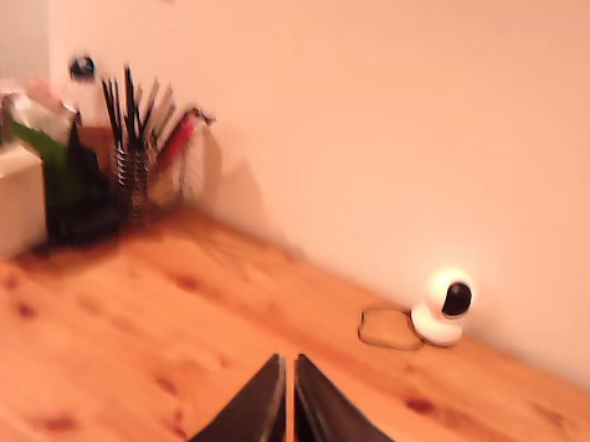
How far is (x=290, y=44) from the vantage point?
922 mm

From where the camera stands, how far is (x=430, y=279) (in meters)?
0.890

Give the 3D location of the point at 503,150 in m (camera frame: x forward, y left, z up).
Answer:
(0.817, -0.294, 0.099)

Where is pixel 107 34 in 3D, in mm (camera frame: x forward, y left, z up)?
(1103, 361, 359)

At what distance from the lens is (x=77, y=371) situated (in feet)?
2.313

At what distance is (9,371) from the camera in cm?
68.4

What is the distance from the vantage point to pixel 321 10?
87.9cm

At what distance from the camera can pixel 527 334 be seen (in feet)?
2.947

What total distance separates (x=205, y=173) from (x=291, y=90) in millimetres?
261

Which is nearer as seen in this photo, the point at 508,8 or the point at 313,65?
the point at 508,8

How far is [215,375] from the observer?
0.744m

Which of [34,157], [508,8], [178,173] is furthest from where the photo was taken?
[178,173]

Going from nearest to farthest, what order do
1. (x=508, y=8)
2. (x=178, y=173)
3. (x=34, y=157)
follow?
(x=508, y=8), (x=34, y=157), (x=178, y=173)

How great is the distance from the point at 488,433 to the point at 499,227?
299 millimetres

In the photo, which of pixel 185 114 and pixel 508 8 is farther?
pixel 185 114

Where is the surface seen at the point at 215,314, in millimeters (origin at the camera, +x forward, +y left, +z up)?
(856, 122, -144)

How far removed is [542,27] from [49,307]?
762mm

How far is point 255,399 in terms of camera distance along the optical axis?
10.4 centimetres

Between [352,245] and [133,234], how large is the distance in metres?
0.392

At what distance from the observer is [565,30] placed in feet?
2.399

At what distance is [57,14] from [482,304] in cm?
97.9

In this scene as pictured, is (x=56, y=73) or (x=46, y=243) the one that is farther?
(x=56, y=73)

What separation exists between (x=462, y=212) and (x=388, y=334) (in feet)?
0.728
